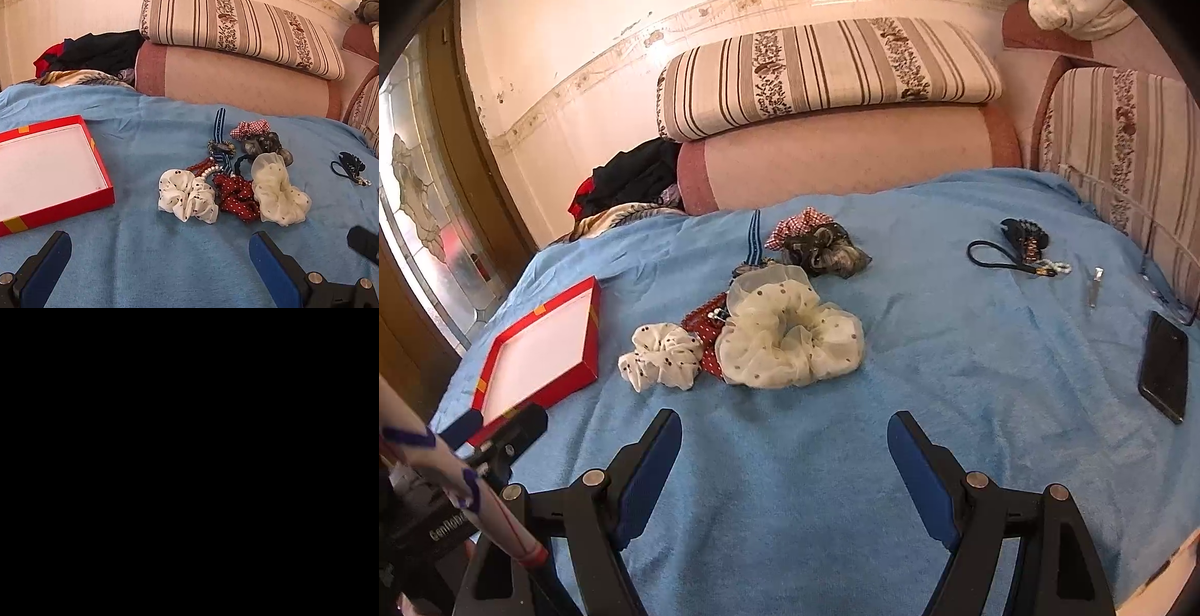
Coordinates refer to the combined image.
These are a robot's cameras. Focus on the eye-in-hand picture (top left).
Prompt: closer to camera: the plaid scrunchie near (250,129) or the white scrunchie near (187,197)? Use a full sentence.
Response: Between the white scrunchie near (187,197) and the plaid scrunchie near (250,129), the nearer to the camera turns out to be the white scrunchie.

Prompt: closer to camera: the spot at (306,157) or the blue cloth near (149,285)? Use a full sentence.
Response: Between the blue cloth near (149,285) and the spot at (306,157), the nearer to the camera turns out to be the blue cloth near (149,285).

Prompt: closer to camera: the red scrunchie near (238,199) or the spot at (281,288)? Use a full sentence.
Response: Between the spot at (281,288) and the red scrunchie near (238,199), the nearer to the camera turns out to be the spot at (281,288).

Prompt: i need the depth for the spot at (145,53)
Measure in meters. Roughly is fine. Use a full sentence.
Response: From the lens, the spot at (145,53) is about 0.65 m away.

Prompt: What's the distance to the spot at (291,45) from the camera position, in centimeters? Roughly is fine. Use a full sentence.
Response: The camera is separated from the spot at (291,45) by 58 cm.

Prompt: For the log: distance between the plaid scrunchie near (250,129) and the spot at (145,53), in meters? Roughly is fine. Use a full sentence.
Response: The spot at (145,53) lies at a distance from the plaid scrunchie near (250,129) of about 0.46 m.

